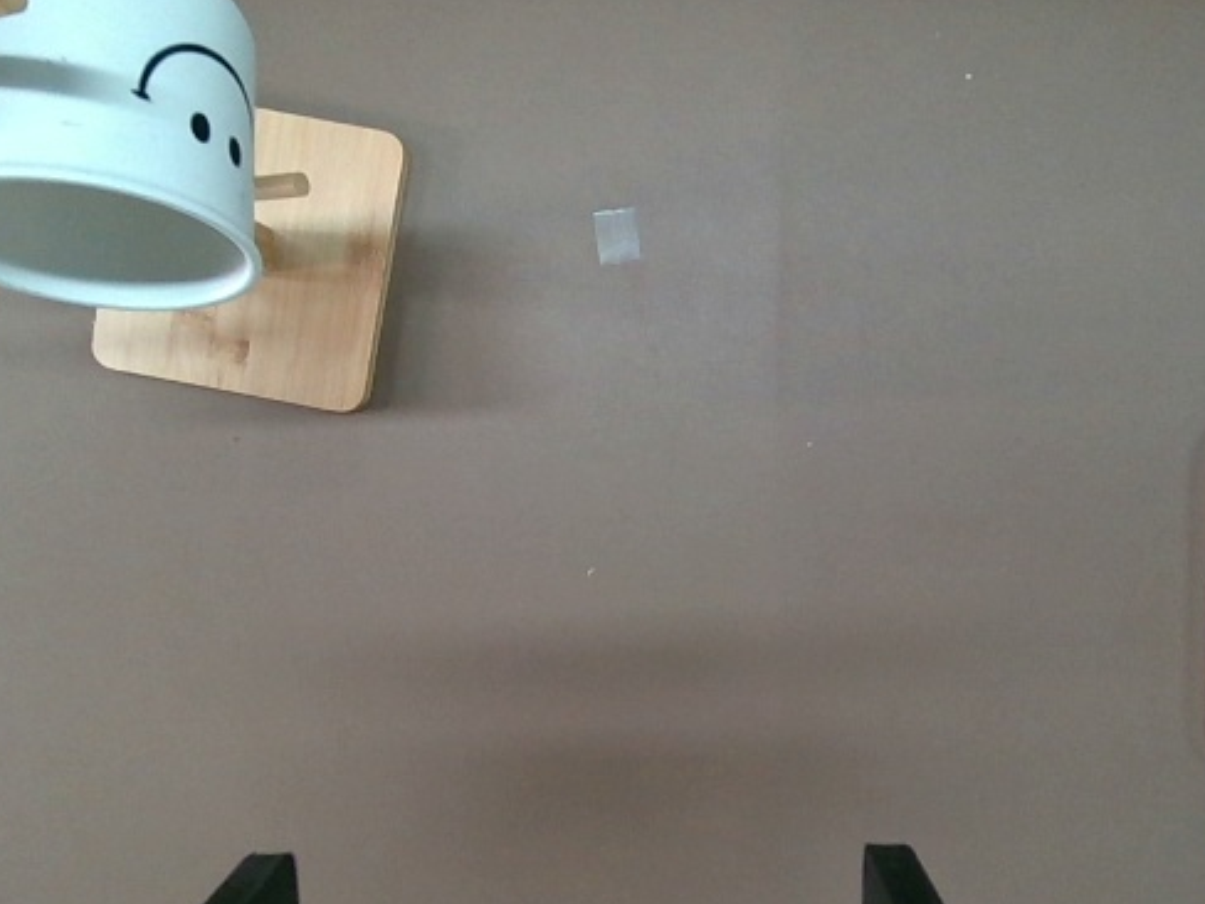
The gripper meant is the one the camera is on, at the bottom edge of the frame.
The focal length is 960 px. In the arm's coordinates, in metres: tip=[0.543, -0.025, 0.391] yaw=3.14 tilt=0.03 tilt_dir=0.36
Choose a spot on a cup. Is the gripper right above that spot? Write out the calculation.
Cup: at (85, 114)
Spot straight below the gripper: (652, 547)
Gap right in the image ≈ -0.143 m
Gap up in the image ≈ 0.163 m
Image right, in the arm's axes = (cos(yaw), sin(yaw)) = (cos(3.14), sin(3.14)) = (-1.000, 0.002)
Image up, in the arm's axes = (-sin(yaw), cos(yaw)) = (-0.002, -1.000)
Move = gap right · image right + gap up · image up = -0.143 · (-1.000, 0.002) + 0.163 · (-0.002, -1.000) = (0.143, -0.163) m
Goal = tip + move = (0.543, -0.025) + (0.143, -0.163) = (0.686, -0.188) m
Distance to move = √(0.143² + (-0.163)²) = 0.217 m
Lined up (within 0.02 m)? 0.217 ≥ 0.02, so no
